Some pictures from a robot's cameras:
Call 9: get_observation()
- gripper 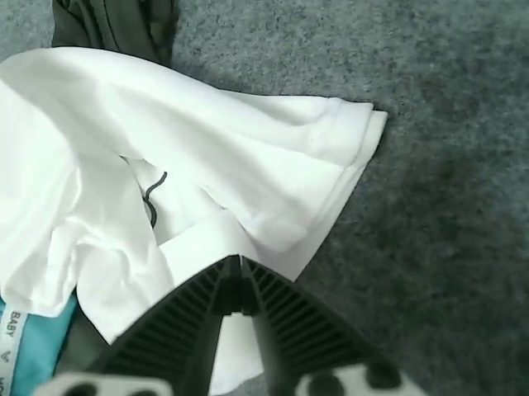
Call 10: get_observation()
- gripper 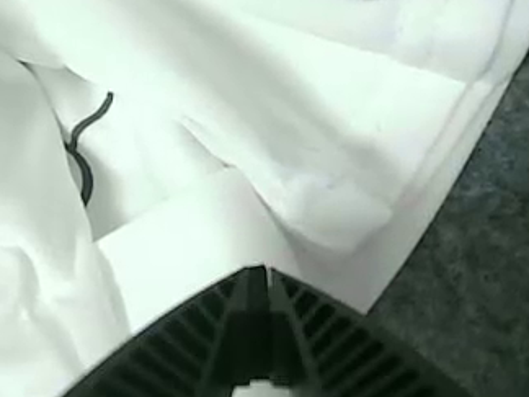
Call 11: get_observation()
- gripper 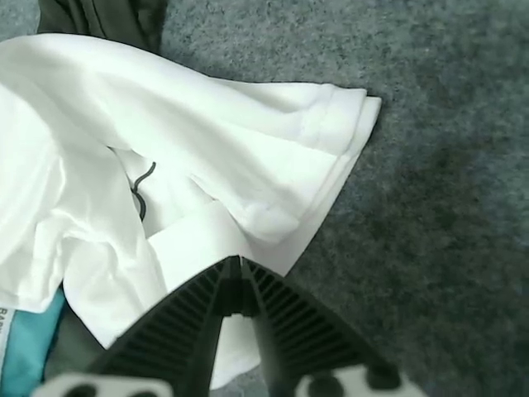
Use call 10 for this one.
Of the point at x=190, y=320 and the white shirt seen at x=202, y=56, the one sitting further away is the white shirt seen at x=202, y=56.
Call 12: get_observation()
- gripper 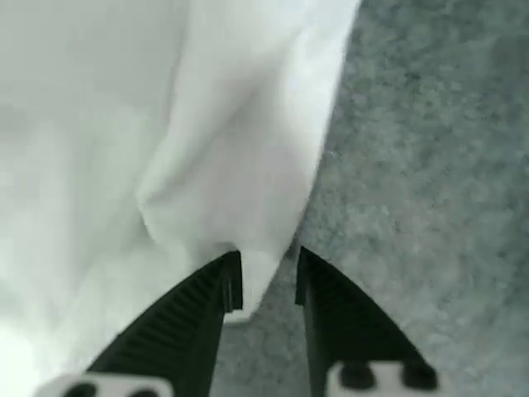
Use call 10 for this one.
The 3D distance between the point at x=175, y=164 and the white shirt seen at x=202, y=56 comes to 0.024 m.
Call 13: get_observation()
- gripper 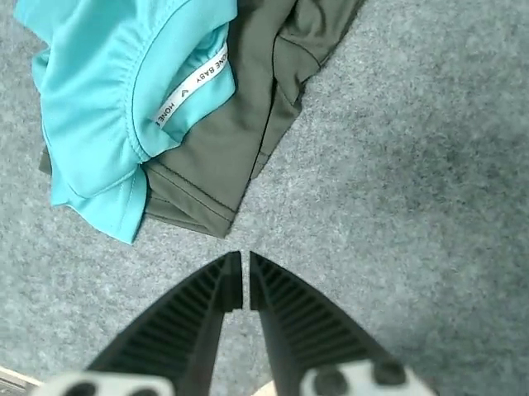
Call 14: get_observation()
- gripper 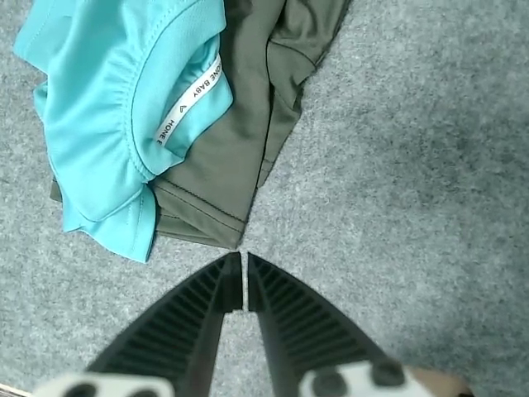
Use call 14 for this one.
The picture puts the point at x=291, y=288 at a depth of 0.111 m.
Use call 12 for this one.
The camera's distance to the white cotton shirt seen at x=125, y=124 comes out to 0.104 m.
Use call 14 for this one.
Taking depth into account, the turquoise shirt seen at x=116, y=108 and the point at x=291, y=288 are 0.155 m apart.
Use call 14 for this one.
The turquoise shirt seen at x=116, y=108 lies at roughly 0.209 m from the camera.
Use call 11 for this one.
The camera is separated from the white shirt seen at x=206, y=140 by 0.154 m.
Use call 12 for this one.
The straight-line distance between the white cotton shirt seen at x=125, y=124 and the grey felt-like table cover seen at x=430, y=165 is 0.091 m.
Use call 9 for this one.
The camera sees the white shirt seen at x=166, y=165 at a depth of 0.158 m.
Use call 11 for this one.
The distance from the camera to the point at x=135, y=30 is 0.196 m.
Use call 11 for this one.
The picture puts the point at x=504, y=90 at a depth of 0.141 m.
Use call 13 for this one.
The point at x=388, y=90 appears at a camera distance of 0.231 m.
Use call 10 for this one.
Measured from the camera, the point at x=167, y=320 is 0.112 m away.
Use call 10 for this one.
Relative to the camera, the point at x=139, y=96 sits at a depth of 0.154 m.
